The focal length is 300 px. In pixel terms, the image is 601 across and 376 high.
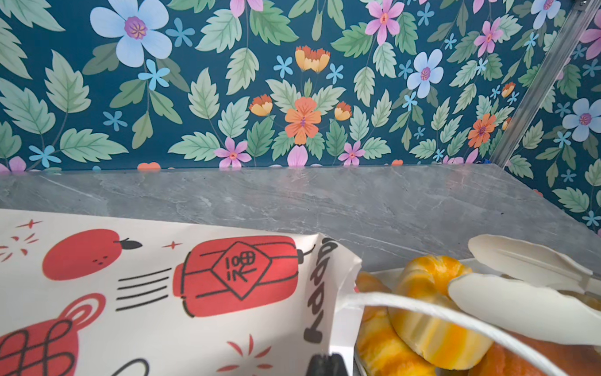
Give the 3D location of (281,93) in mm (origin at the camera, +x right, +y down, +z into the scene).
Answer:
(-30, -148, 513)

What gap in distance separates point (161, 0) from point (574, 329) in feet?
1.70

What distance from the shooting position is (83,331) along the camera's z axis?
143mm

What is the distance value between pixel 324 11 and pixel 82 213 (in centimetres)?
42.2

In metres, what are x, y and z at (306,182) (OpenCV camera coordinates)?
(0.012, -0.008, 0.516)

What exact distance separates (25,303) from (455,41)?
2.244ft

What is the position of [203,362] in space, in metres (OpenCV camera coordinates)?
(-0.039, 0.067, 0.124)

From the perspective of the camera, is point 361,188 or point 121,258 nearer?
point 121,258

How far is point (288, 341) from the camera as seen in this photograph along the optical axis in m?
0.12

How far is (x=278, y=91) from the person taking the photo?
511mm

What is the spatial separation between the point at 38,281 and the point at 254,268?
0.12m

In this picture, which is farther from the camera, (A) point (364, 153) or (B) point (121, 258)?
(A) point (364, 153)

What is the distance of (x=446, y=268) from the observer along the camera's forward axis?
24.9cm

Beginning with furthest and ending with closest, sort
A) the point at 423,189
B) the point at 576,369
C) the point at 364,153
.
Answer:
the point at 364,153
the point at 423,189
the point at 576,369

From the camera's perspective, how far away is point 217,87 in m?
0.48

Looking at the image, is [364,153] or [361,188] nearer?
[361,188]

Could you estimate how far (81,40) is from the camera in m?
0.40

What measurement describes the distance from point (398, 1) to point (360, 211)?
335 mm

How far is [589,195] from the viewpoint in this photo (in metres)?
0.60

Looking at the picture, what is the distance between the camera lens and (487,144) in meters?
0.75

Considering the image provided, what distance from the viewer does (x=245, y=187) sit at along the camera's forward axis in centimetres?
47.6

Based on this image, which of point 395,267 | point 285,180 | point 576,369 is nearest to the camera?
point 576,369

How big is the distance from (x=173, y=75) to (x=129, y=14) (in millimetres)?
78
